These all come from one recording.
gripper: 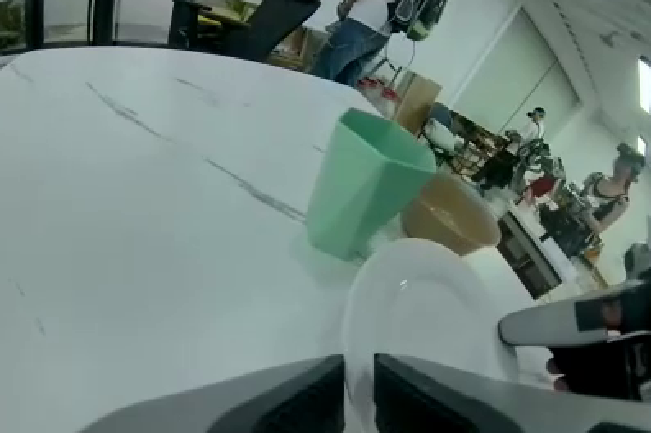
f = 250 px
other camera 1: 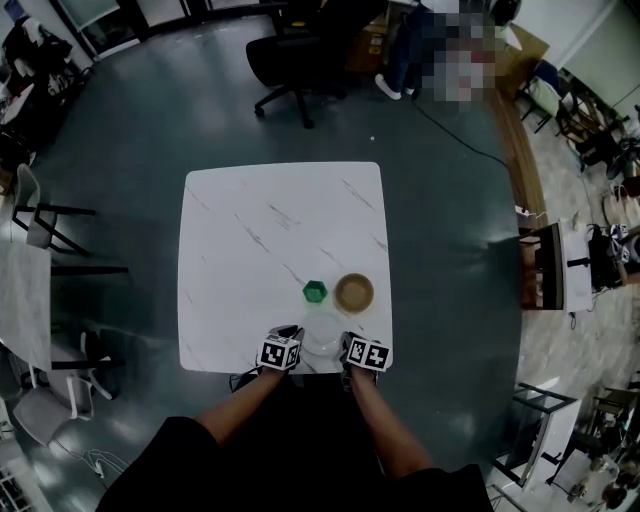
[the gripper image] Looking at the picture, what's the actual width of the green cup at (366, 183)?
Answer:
0.058 m
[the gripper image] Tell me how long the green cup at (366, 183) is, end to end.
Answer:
0.106 m
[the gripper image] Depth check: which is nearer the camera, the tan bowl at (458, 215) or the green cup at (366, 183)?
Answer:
the green cup
